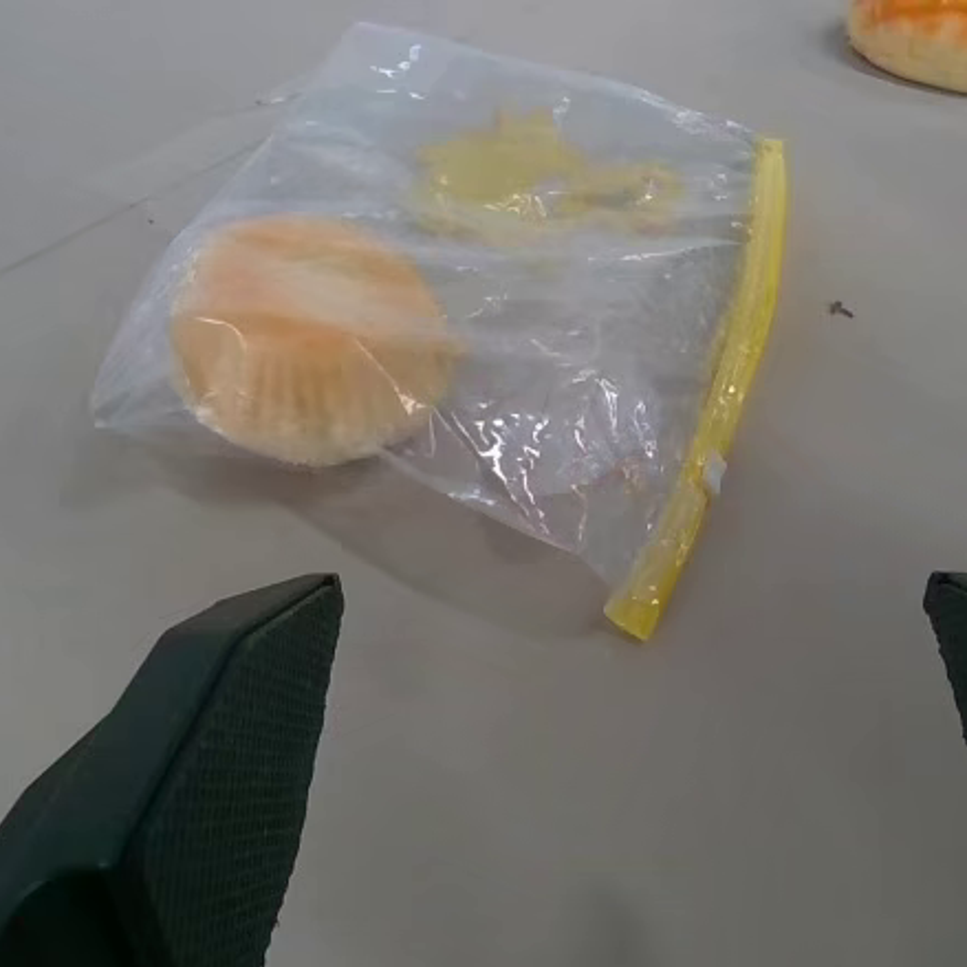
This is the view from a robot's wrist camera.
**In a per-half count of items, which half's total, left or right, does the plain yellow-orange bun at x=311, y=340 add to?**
left

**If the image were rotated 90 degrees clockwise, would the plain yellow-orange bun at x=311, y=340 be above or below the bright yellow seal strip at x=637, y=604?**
above

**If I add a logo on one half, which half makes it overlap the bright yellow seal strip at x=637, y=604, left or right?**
right

